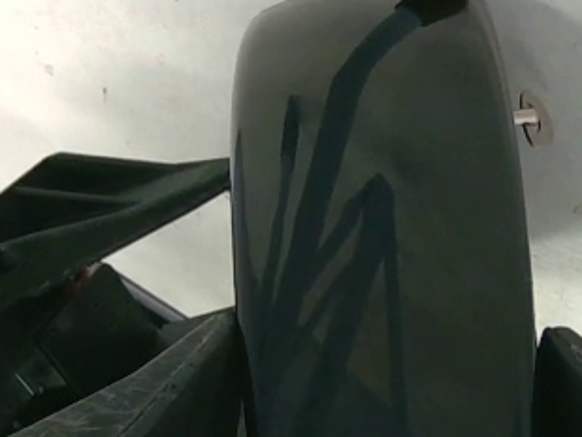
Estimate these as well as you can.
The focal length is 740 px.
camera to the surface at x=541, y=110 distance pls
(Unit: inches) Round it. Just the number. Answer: 10
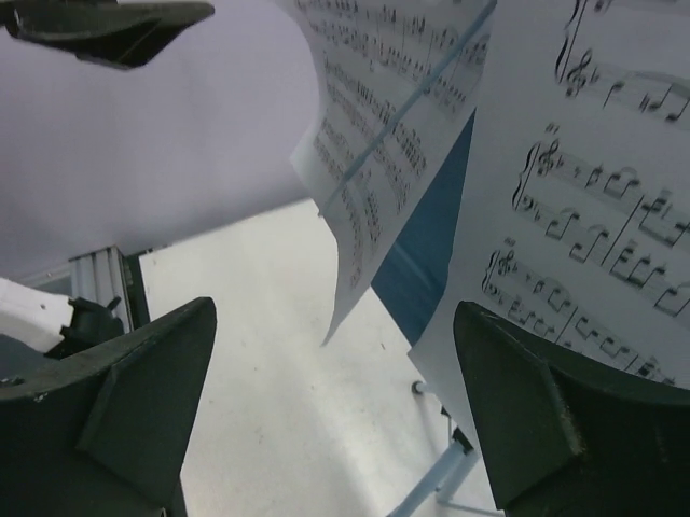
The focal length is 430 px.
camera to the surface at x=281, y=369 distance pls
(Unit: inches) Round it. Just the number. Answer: 27
